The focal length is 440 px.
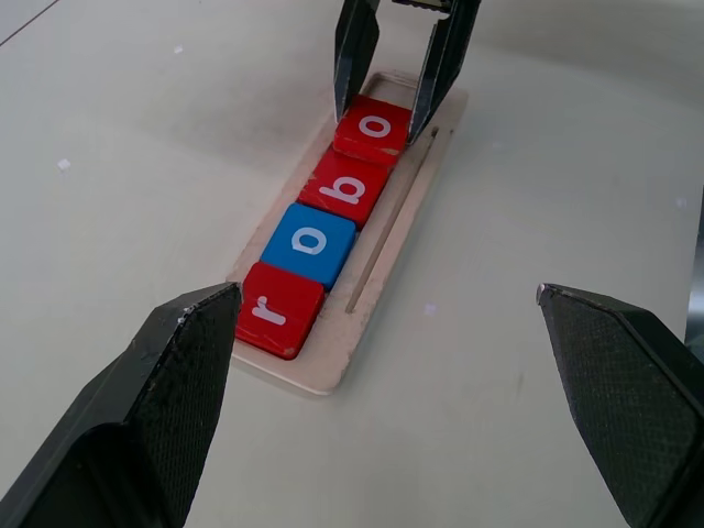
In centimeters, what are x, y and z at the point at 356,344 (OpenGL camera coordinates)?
(0.3, -3.0, -16.6)

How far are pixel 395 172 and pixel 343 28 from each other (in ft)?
0.224

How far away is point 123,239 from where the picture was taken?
7.53 inches

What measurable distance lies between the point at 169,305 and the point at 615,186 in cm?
20.5

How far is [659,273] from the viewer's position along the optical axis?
0.597 feet

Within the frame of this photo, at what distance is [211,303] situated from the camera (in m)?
0.083

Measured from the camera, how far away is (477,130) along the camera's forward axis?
0.218m

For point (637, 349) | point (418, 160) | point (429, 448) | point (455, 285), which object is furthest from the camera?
point (418, 160)

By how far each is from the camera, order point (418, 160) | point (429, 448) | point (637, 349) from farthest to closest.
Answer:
1. point (418, 160)
2. point (429, 448)
3. point (637, 349)

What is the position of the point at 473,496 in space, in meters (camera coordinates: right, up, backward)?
(0.041, -0.077, -0.143)

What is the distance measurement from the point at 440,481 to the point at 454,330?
54mm

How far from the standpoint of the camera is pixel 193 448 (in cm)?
7.4

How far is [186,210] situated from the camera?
19.8cm

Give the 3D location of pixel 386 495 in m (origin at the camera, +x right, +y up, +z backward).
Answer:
(0.012, -0.077, -0.144)

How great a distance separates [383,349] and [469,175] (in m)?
0.094

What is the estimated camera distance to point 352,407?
0.158 m

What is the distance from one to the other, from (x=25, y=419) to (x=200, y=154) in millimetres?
133

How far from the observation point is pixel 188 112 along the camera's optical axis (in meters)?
0.225

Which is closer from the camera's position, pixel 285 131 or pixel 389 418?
pixel 389 418

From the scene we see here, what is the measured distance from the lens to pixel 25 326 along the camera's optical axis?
6.84 inches

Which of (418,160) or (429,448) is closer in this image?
(429,448)

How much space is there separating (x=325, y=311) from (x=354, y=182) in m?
0.061

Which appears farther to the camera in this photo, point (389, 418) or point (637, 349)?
point (389, 418)
